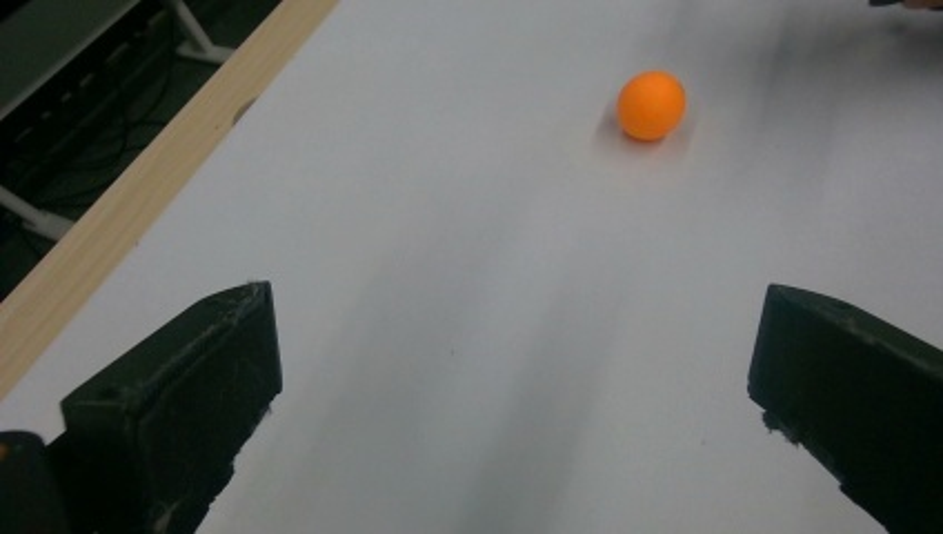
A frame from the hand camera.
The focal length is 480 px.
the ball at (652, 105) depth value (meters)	0.282
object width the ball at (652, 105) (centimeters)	4.1
